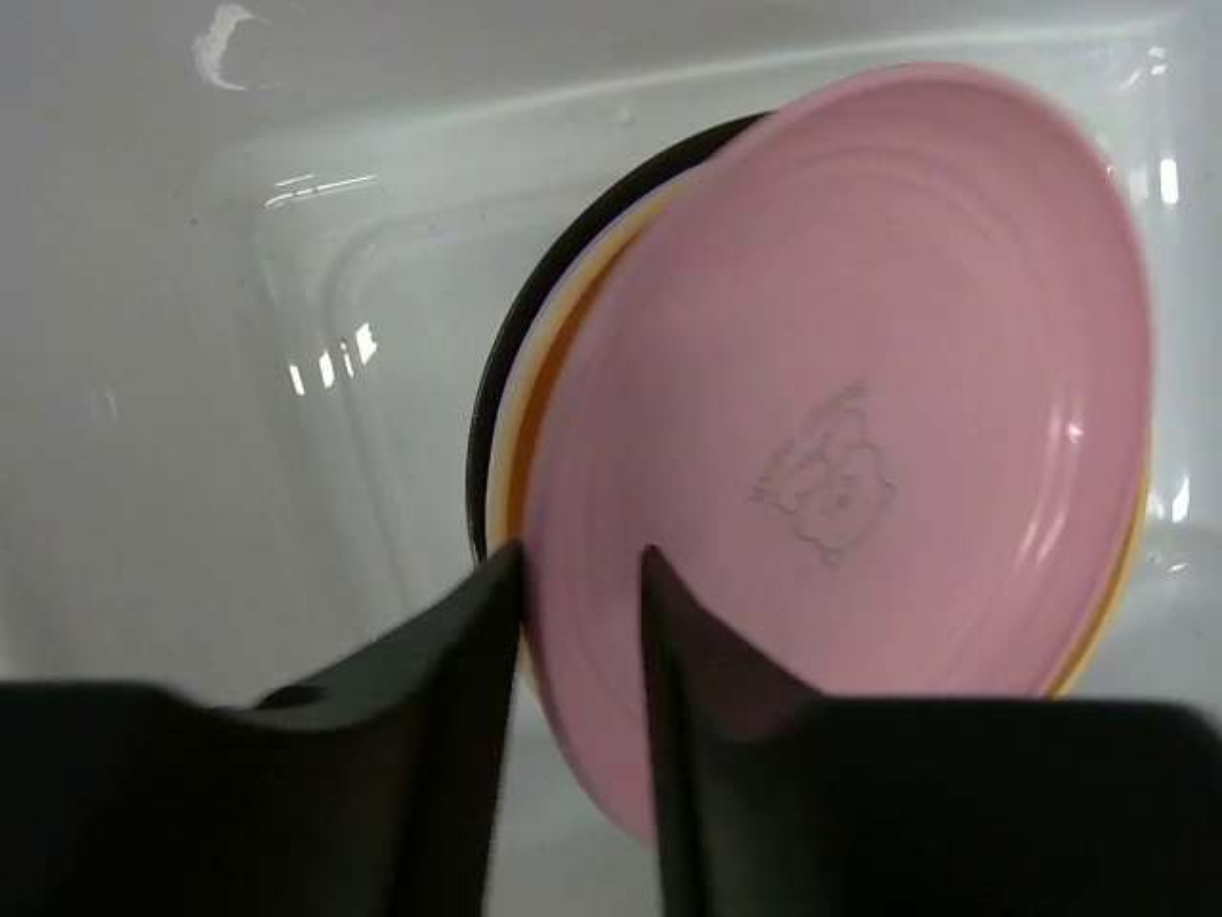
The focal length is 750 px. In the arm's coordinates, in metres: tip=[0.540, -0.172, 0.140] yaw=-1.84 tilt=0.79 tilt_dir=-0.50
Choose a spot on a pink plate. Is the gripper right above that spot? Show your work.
Pink plate: at (839, 421)
Spot straight below the gripper: (578, 552)
Gap right in the image: about 0.065 m
Gap up in the image: about 0.025 m
Image right, in the arm's axes = (cos(yaw), sin(yaw)) = (cos(-1.84), sin(-1.84)) = (-0.266, -0.964)
Image up, in the arm's axes = (-sin(yaw), cos(yaw)) = (0.964, -0.266)
Move = gap right * image right + gap up * image up = 0.065 * (-0.266, -0.964) + 0.025 * (0.964, -0.266) = (0.007, -0.069) m
Goal = tip + move = (0.540, -0.172) + (0.007, -0.069) = (0.547, -0.241) m
Distance to move = sqrt(0.007^2 + (-0.069)^2) = 0.069 m
Lined up (within 0.02 m)? 0.069 >= 0.02, so no
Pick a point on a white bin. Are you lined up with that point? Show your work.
White bin: at (285, 285)
Spot straight below the gripper: (578, 552)
Gap right in the image: about -0.074 m
Gap up in the image: about 0.062 m
Image right, in the arm's axes = (cos(yaw), sin(yaw)) = (cos(-1.84), sin(-1.84)) = (-0.266, -0.964)
Image up, in the arm's axes = (-sin(yaw), cos(yaw)) = (0.964, -0.266)
Move = gap right * image right + gap up * image up = -0.074 * (-0.266, -0.964) + 0.062 * (0.964, -0.266) = (0.079, 0.055) m
Goal = tip + move = (0.540, -0.172) + (0.079, 0.055) = (0.619, -0.117) m
Distance to move = sqrt(0.079^2 + 0.055^2) = 0.096 m
Lined up (within 0.02 m)? 0.096 >= 0.02, so no
